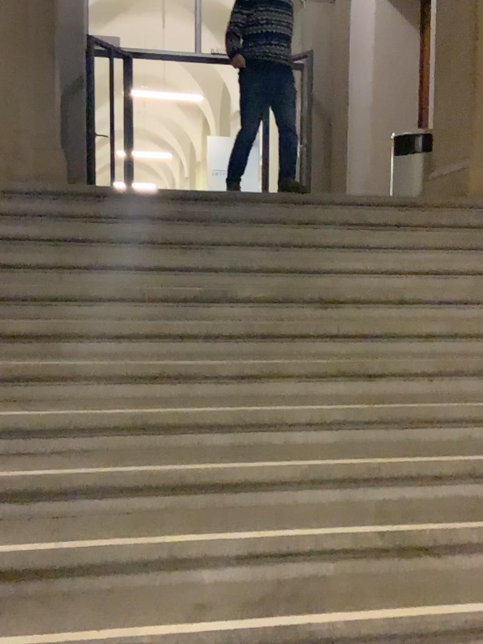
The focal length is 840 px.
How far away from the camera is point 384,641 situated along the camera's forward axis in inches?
96.9

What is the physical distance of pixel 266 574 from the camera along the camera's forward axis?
2628 millimetres

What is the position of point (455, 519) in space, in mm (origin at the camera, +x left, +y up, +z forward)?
(-755, -695, 2918)

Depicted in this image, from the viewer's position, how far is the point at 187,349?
147 inches

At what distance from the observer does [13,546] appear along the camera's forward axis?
261 centimetres

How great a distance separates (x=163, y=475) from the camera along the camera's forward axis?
9.91 ft

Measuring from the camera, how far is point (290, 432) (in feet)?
10.9

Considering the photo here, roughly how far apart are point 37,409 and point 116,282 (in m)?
1.06

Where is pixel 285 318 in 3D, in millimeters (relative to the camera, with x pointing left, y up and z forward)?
(-217, 19, 4050)

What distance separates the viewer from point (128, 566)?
2.62 m

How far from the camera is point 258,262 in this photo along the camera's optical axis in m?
4.57

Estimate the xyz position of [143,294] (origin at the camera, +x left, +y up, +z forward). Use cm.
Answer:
(47, 13, 411)

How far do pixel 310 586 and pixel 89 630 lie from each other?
2.25 feet

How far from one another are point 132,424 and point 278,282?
4.59 ft

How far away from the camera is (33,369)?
3500 mm
